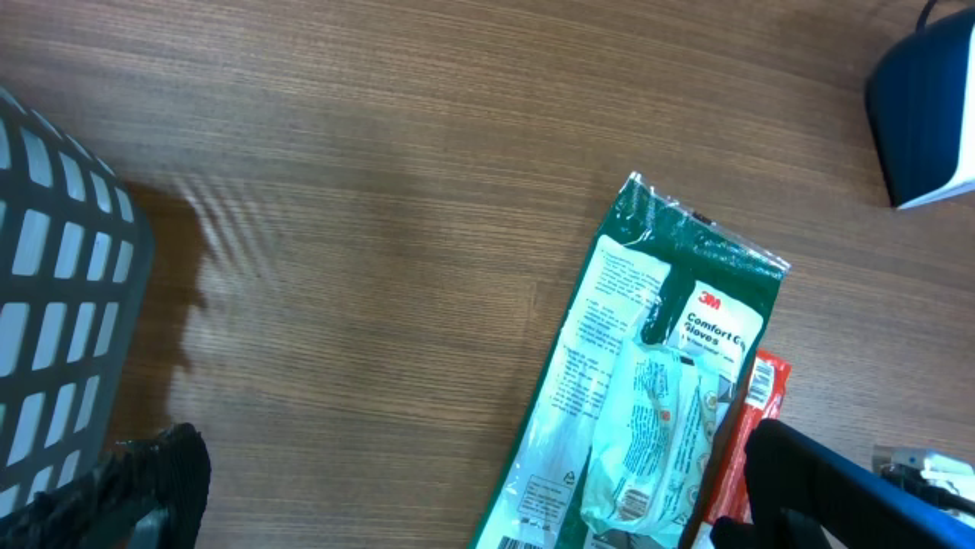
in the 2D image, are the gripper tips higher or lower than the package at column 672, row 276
lower
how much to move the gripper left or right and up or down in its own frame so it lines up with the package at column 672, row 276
right: 12.2 centimetres; down: 7.2 centimetres
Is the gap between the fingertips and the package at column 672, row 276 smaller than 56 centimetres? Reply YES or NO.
YES
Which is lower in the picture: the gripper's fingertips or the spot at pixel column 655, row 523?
the spot at pixel column 655, row 523
